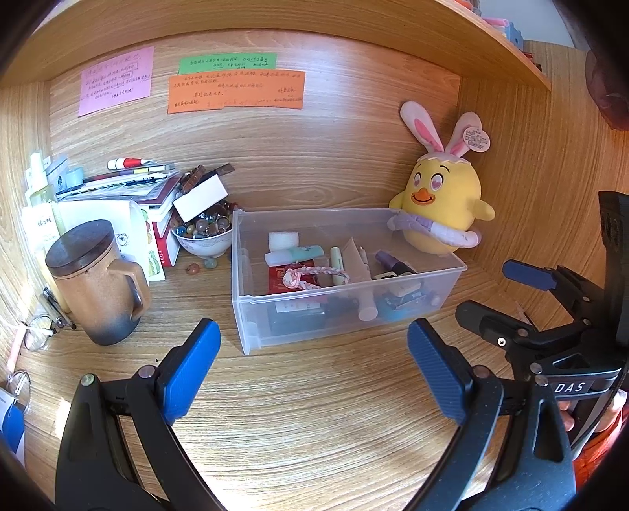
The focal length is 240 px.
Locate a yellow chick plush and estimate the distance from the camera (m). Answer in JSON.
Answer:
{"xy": [444, 209], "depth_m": 0.329}

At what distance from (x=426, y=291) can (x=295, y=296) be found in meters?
0.152

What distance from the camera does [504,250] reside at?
0.327 m

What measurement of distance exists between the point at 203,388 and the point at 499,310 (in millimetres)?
404

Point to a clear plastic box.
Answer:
(252, 315)

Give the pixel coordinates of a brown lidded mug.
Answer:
(94, 282)

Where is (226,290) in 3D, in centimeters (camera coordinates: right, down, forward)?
(-11.1, 4.6, 29.0)

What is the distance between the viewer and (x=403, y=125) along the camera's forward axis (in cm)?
37.9

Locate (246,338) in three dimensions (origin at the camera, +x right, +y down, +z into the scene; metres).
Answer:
(-0.062, 0.077, 0.206)

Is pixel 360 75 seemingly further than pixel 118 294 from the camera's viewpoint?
Yes

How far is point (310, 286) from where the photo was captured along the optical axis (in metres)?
0.228

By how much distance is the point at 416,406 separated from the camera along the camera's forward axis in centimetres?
17.8

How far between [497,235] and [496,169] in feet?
0.389

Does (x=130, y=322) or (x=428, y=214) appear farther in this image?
(x=428, y=214)

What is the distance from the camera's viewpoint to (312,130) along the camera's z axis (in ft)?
1.155

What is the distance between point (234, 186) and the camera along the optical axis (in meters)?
0.368

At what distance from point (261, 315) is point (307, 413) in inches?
3.73

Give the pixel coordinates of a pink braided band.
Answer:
[314,273]

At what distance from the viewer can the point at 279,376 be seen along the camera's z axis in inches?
7.94

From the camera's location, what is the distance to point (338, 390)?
7.66 inches

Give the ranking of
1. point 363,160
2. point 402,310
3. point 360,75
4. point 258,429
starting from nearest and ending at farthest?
point 258,429
point 402,310
point 360,75
point 363,160
